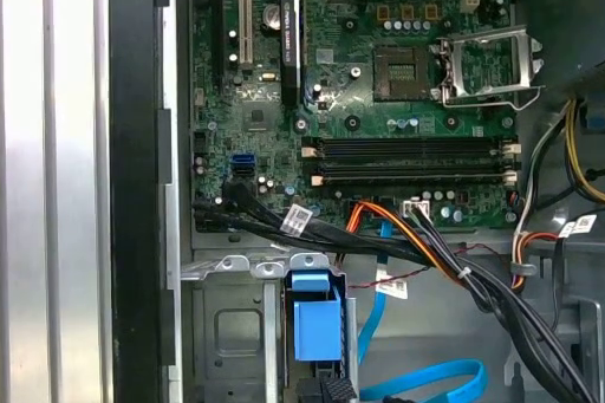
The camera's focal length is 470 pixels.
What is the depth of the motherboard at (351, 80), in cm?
34.9
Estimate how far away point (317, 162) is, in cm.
34.0
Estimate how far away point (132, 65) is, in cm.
19.2
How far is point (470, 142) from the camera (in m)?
0.35
